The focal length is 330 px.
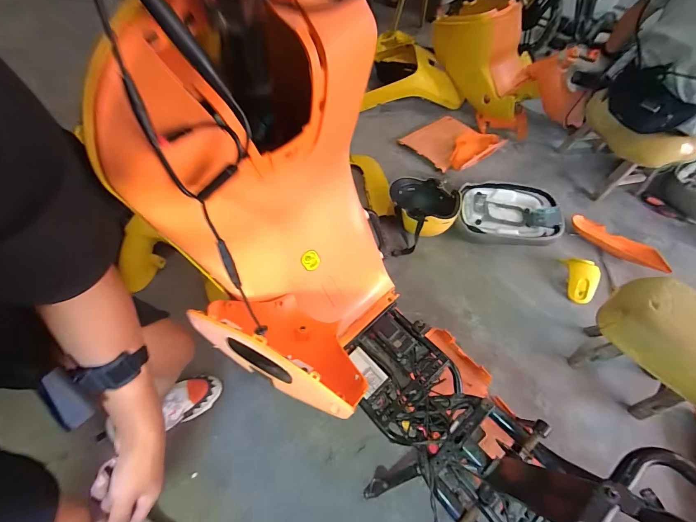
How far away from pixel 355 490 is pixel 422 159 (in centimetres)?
123.3

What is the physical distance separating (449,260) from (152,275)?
1013mm

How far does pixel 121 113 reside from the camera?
0.210 metres

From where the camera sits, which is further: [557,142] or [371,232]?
[557,142]

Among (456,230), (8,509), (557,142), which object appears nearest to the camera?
(8,509)

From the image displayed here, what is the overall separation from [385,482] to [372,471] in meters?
0.057

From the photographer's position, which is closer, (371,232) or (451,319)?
(371,232)

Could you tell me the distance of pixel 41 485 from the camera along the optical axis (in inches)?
16.00

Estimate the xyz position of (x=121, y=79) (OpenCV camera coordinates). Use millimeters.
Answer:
(-133, -108, 196)

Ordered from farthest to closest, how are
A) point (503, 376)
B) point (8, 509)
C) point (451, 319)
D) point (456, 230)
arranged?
point (456, 230)
point (451, 319)
point (503, 376)
point (8, 509)

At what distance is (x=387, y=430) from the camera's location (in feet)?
2.248

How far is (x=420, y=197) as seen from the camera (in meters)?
1.246

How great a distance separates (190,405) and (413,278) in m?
0.753

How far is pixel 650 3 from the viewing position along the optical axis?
1.027 meters

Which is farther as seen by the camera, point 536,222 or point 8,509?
point 536,222

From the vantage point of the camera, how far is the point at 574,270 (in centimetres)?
110.8

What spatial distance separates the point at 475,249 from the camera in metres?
1.291

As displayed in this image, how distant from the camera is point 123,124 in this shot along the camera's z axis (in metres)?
0.215

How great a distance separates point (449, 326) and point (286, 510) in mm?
664

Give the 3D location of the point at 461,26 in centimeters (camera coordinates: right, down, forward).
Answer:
(49.5, -102.1, 143.8)

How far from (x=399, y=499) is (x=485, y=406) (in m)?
0.336

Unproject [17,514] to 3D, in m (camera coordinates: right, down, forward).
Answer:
(-0.383, 0.294, 0.384)

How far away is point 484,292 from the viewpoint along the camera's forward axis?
1.107 metres
